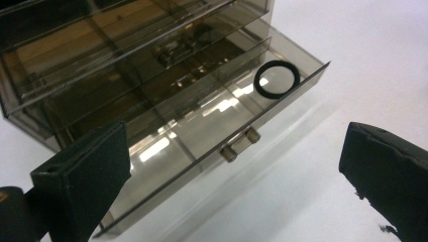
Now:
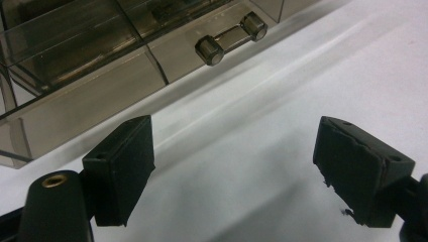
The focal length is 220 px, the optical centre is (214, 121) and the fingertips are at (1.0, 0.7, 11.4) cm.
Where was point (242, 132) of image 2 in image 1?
[245, 194]
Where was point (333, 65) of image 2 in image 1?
[298, 141]
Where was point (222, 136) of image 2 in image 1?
[232, 199]
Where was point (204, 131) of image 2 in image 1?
[219, 197]
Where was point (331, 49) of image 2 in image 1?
[296, 129]
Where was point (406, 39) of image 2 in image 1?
[339, 121]
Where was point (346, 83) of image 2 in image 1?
[307, 154]
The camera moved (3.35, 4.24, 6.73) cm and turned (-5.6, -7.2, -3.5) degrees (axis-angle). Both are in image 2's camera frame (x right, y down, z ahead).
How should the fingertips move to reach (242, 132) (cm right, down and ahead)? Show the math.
Same point in image 1: (245, 194)
Lens distortion: small
With the camera's turn undone = (245, 194) rotated by (5.6, 7.2, 3.5) degrees = (269, 175)
Disparity in y = 175 - 132 = 43 px
Pixels from centre = 175 - 121 = 54 px
Depth = (focal length × move down - pixels from centre × move ahead) / disparity = (220 × 4.24 - 54 × 6.73) / 43 = (932.8 - 363.42) / 43 = 569.38 / 43 = 13.2 cm
Right of the camera = (x - centre x) × depth / focal length = (242 - 214) × 13.2 / 220 = 1.7 cm
Down from the camera = (y - centre y) × depth / focal length = (132 - 121) × 13.2 / 220 = 0.7 cm
Offset = (right, down, depth) - fingertips = (1.7, 0.7, 13.2) - (1.0, 0.7, 11.4) = (0.7, 0.0, 1.8) cm
Would closing now pinch that exact spot? no
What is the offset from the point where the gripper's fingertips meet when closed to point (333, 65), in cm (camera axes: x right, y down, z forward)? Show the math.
Same point in image 1: (298, 141)
Lens distortion: small
With the camera's turn undone = (298, 141) rotated by (5.6, 7.2, 3.5) degrees = (330, 126)
Disparity in y = 126 - 65 = 61 px
Pixels from centre = 126 - 121 = 5 px
Depth = (focal length × move down - pixels from centre × move ahead) / disparity = (220 × 4.24 - 5 × 6.73) / 61 = (932.8 - 33.65) / 61 = 899.15 / 61 = 14.7 cm
Right of the camera ≈ 8.1 cm
Down from the camera ≈ -3.8 cm
Offset = (right, down, depth) - fingertips = (8.1, -3.8, 14.7) - (1.0, 0.7, 11.4) = (7.1, -4.5, 3.3) cm
Would closing now pinch that exact spot? no
